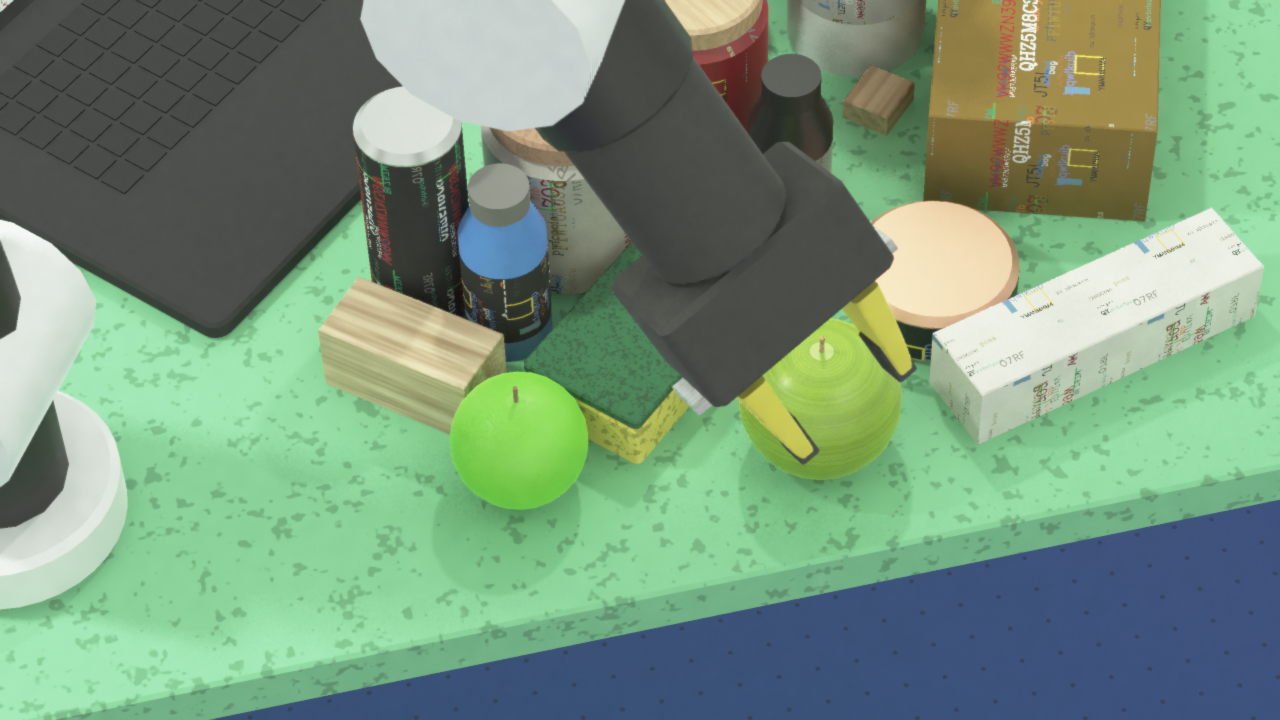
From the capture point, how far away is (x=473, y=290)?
1724mm

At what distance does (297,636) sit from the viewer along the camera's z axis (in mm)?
1655

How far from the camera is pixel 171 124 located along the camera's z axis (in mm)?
1850

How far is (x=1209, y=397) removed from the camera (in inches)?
68.30

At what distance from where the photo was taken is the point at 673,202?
1324 millimetres

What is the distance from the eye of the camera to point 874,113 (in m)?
1.842

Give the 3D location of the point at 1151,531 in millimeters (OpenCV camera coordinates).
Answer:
(413, 138, 2791)

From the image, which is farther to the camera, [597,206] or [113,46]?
[113,46]

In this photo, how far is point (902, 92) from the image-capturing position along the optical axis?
1.851 metres

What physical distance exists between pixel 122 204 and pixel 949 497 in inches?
18.27

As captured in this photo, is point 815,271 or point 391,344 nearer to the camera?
point 815,271

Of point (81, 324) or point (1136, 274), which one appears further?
point (1136, 274)

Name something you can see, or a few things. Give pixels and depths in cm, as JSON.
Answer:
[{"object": "bottle", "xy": [505, 260], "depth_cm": 169.9}, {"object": "can", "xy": [944, 268], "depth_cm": 174.6}]

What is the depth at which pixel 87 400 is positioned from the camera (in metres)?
1.748

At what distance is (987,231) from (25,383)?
499mm

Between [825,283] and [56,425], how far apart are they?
45.7 centimetres

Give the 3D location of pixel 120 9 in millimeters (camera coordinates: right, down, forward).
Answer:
(-286, -193, 1905)

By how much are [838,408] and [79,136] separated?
46.1 cm
